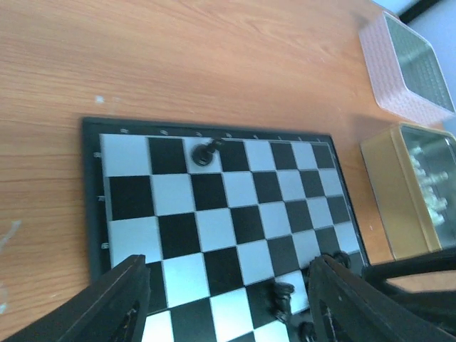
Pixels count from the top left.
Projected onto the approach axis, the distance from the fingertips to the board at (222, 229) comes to 0.115 m.
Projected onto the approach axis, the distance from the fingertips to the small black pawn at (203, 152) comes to 0.144 m.
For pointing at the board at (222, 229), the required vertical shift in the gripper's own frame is down.
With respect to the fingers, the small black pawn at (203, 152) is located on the left.
